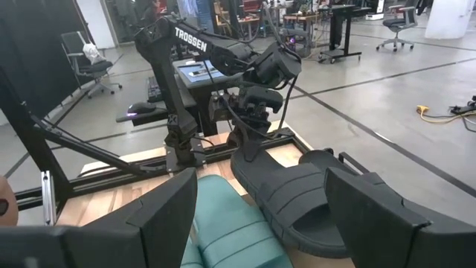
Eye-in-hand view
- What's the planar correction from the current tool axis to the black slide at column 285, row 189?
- right 49 millimeters / down 118 millimeters
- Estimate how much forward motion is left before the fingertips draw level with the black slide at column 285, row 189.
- 169 millimeters
